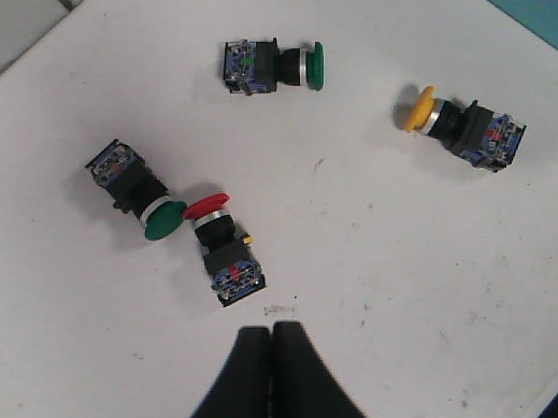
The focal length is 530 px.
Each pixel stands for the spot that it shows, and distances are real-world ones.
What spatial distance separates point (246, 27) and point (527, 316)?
1.032ft

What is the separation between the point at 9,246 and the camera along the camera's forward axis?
0.431 meters

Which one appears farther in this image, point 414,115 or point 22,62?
point 22,62

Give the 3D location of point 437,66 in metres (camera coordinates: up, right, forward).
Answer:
(0.115, 0.127, 0.419)

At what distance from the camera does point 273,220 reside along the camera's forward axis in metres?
0.413

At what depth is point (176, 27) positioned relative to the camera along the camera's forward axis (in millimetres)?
446

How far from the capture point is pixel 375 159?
41.3 centimetres

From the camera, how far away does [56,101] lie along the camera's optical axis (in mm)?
446

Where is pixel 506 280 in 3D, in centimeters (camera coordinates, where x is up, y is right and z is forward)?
(-5.2, 16.6, 39.0)

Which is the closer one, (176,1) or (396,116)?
(396,116)

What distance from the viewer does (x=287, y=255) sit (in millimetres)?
407

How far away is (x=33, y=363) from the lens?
41.6 cm

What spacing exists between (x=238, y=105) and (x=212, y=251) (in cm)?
12.6

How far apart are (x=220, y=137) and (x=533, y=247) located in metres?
0.253

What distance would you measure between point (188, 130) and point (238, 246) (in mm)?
113

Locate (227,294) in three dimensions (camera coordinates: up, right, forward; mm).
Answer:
(-60, -36, 377)

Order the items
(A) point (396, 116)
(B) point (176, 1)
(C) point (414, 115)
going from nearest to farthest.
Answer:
(C) point (414, 115), (A) point (396, 116), (B) point (176, 1)

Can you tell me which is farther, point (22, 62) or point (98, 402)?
point (22, 62)

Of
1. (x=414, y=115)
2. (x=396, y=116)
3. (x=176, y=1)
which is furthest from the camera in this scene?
(x=176, y=1)

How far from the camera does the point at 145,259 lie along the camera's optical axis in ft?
1.370

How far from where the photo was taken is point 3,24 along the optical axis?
1.338 feet

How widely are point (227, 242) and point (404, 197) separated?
0.140 metres

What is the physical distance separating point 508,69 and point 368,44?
0.366 feet
